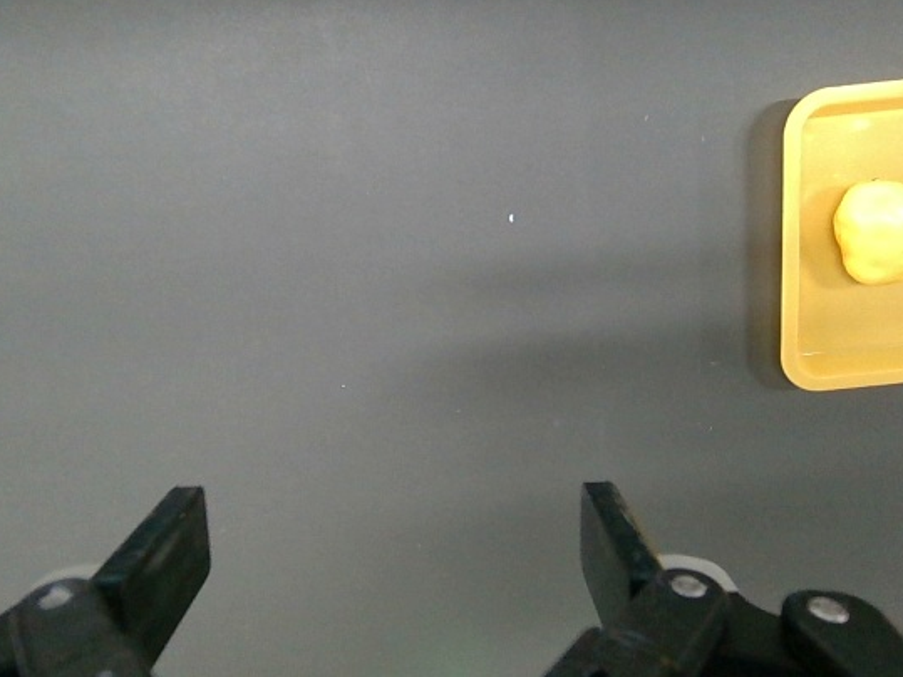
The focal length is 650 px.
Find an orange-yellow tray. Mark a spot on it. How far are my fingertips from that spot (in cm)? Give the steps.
Where the fingertips would meet: pixel (396, 527), depth ≈ 16.4 cm
Orange-yellow tray: pixel (851, 334), depth ≈ 59.0 cm
Forward = object depth - fingertip depth = 59.0 - 16.4 = 42.6 cm
Right of the fingertips ≈ 39.0 cm
Down from the fingertips ≈ -1.4 cm
Distance = √(forward² + right² + down²) = √(42.6² + 39.0² + (-1.4)²) = 57.8 cm
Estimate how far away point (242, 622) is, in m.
0.656
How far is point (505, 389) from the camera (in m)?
0.604
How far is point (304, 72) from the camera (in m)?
0.547
